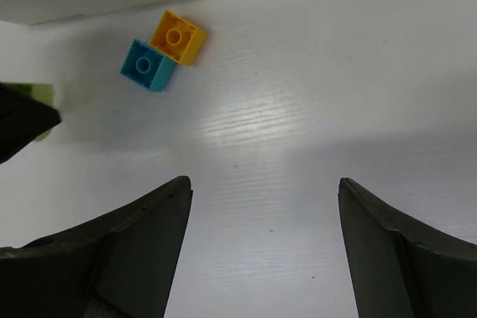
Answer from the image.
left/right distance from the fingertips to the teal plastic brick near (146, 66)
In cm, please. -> About 10.3 cm left.
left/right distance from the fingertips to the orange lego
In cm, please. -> About 7.6 cm left.
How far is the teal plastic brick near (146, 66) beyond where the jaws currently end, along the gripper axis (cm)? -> About 14.2 cm along the axis.
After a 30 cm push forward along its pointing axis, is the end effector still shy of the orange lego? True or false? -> False
